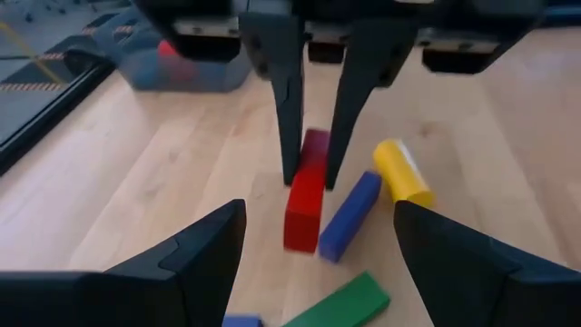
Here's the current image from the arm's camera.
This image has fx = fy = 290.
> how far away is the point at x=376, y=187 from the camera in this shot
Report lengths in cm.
23.9 centimeters
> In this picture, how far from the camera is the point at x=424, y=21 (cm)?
14.2 centimeters
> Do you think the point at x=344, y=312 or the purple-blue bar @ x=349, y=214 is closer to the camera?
The point at x=344, y=312
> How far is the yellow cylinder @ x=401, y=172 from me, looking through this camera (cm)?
23.2 centimeters
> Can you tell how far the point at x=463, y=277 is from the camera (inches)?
2.8 inches
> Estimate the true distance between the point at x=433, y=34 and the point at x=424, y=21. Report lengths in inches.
0.3 inches
